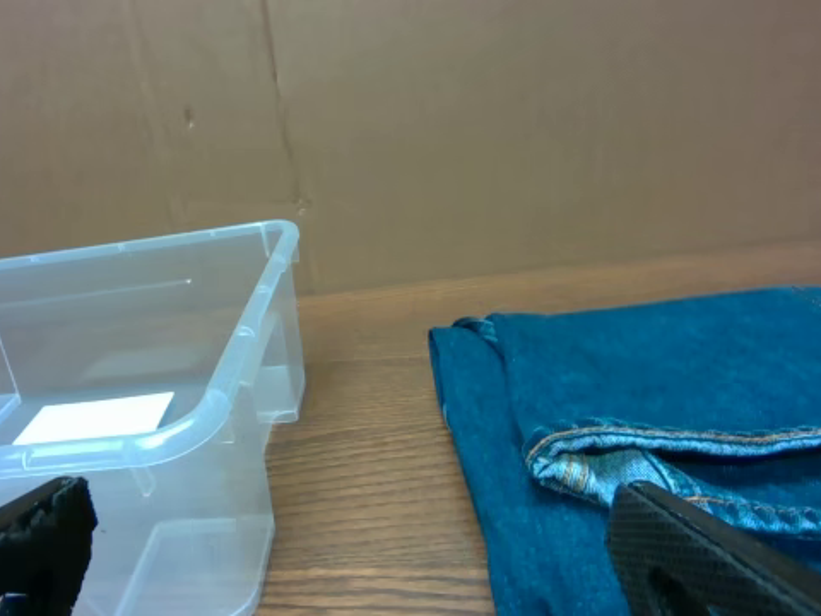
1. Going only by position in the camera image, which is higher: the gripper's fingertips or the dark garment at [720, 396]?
The dark garment at [720, 396].
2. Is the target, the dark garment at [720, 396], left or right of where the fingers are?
Right.
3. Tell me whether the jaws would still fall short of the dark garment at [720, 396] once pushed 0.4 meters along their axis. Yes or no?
No.
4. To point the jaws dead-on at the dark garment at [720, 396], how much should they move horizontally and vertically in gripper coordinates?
0.210 meters right, 0.105 meters down.
